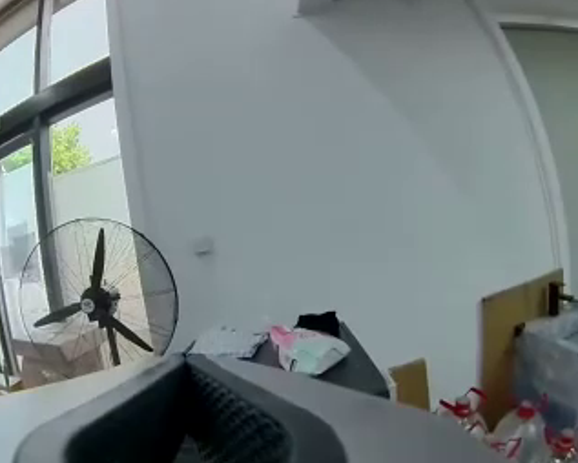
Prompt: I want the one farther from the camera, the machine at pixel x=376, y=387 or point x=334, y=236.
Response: Point x=334, y=236.

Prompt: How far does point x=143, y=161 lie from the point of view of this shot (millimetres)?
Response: About 1629 millimetres.

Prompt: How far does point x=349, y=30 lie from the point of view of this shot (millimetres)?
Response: About 1704 millimetres.

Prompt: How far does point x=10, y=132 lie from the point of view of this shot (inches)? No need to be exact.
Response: About 74 inches.

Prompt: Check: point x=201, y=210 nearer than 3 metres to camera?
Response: Yes.

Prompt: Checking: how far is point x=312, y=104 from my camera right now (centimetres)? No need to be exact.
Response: About 169 centimetres.

